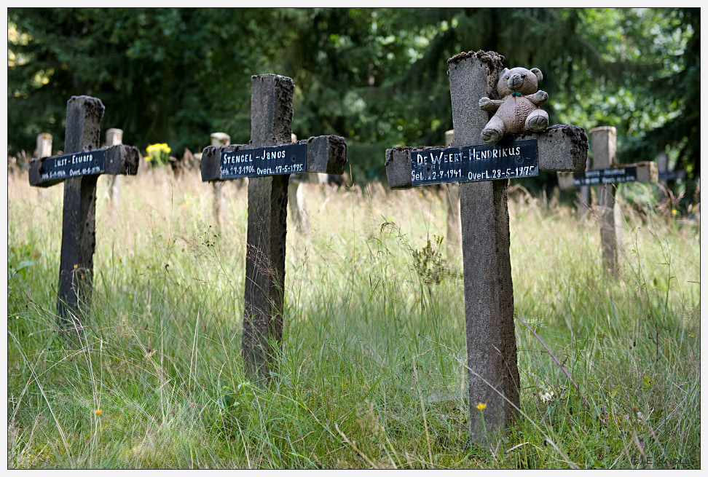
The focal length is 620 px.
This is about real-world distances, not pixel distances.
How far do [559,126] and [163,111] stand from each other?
1382 cm

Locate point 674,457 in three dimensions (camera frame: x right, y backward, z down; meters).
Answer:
(1.28, -2.47, 0.88)

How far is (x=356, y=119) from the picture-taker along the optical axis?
48.4 feet

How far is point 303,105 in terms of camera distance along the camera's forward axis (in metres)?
13.2

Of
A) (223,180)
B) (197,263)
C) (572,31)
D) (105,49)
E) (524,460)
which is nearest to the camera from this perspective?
(524,460)

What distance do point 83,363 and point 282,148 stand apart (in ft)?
5.35

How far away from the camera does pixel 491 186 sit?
2.68 meters

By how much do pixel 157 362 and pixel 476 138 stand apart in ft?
6.63

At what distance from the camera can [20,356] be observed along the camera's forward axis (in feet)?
12.2

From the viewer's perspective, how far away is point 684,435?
8.41 feet

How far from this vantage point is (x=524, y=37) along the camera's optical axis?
1008 cm

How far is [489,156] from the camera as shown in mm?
2684

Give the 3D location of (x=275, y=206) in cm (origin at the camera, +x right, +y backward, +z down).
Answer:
(-43, -338, -18)

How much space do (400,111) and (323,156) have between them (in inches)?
436

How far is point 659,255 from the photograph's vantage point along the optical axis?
594 cm

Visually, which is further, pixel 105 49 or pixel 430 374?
pixel 105 49

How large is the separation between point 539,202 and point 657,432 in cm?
601

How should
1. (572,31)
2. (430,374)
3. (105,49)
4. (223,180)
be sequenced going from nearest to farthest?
(430,374), (223,180), (572,31), (105,49)

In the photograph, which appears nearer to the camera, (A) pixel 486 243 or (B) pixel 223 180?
(A) pixel 486 243

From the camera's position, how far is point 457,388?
3.04m

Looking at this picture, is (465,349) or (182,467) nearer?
(182,467)

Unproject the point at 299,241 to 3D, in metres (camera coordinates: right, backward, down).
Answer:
(-0.50, -5.66, 0.03)

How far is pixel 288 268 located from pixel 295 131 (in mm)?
8185
